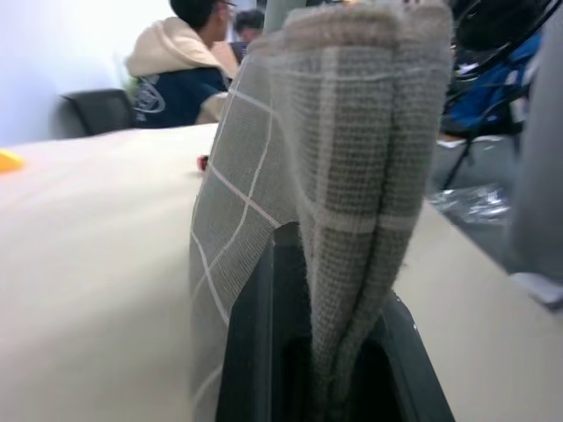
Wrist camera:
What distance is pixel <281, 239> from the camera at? 7.4 cm
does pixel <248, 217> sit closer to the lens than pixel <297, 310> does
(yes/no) no
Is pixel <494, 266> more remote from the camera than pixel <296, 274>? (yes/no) yes
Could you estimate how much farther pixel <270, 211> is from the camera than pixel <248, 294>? 3.7 cm
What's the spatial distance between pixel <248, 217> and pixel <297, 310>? 5.3 cm
